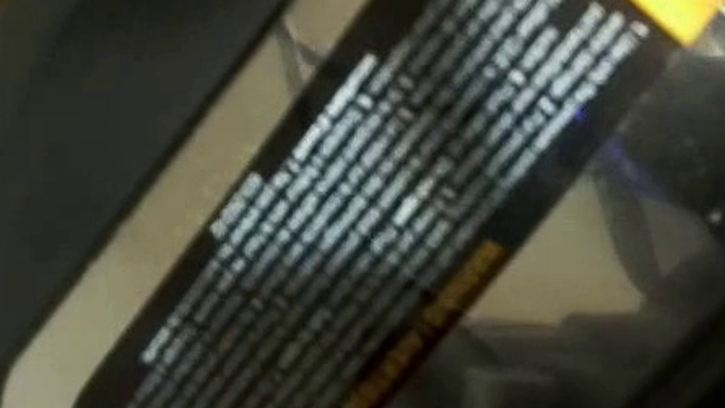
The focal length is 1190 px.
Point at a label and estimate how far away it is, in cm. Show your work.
Pixel: (543, 2)
Edge pixels: (280, 122), (480, 291)
Size in the image = √((480 − 280)² + (291 − 122)²) = 262 px
Real size ≈ 3.5 cm
Depth = focal length × real size ÷ size in the image = 1190 × 3.5 ÷ 262 = 15.9 cm
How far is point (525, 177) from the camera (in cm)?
15.5
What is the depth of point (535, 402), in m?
0.16
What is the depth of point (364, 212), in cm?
16.0
